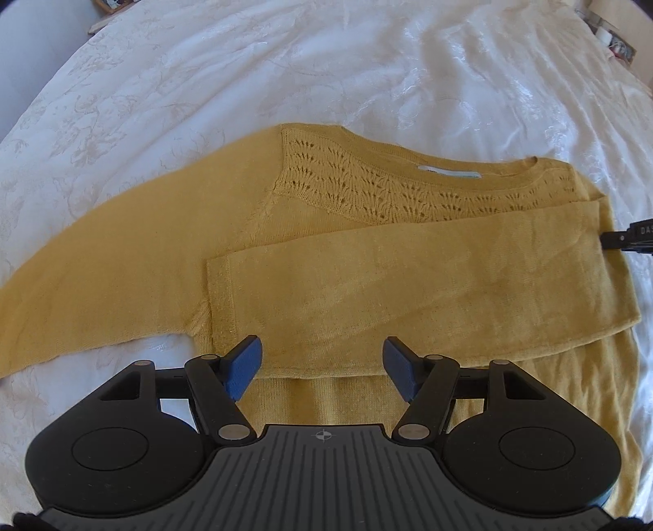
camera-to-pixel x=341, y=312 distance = 19cm.
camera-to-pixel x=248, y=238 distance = 21cm.
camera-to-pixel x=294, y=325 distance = 19cm.
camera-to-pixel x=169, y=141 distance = 25cm.
